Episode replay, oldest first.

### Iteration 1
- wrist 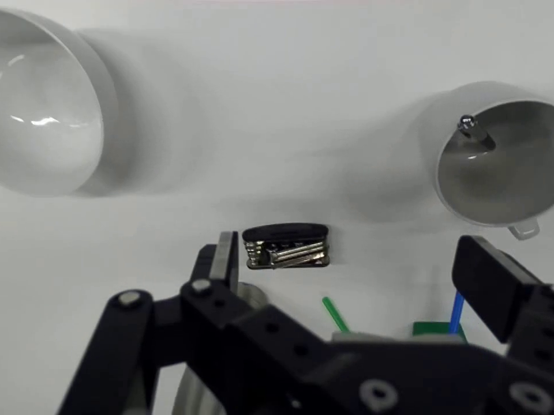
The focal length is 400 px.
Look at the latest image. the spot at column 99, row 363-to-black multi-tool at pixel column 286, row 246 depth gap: 31.8 centimeters.
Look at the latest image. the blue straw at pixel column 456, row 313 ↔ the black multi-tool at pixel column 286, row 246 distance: 17.2 centimeters.

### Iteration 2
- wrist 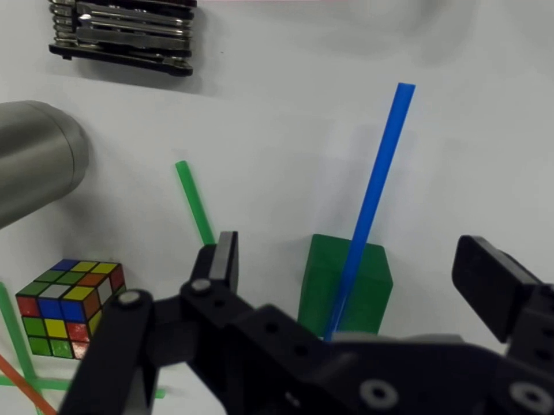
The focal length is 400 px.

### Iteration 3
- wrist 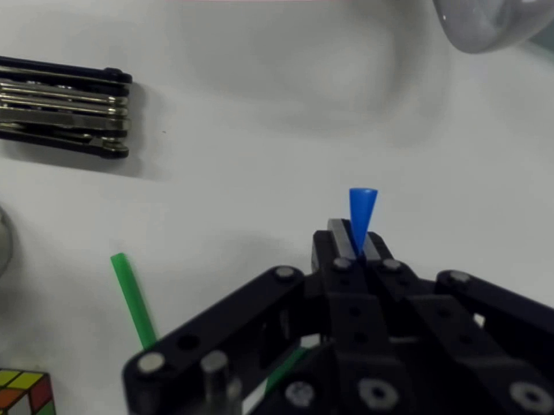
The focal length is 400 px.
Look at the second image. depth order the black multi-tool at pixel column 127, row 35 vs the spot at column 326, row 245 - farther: The spot at column 326, row 245.
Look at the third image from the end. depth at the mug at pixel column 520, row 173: 31.5 centimeters.
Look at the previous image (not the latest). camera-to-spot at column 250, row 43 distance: 24.4 centimeters.
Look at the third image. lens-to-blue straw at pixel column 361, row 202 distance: 15.1 centimeters.
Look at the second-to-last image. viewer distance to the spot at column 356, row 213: 27.6 centimeters.
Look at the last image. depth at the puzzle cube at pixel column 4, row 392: 23.7 centimeters.
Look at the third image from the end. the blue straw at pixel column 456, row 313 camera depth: 38.0 centimeters.
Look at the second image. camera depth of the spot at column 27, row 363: 36.7 centimeters.
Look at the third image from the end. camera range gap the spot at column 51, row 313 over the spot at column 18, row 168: 18.1 centimeters.
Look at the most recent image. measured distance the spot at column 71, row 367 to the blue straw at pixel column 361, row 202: 22.6 centimeters.
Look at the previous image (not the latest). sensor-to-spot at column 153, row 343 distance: 10.5 centimeters.
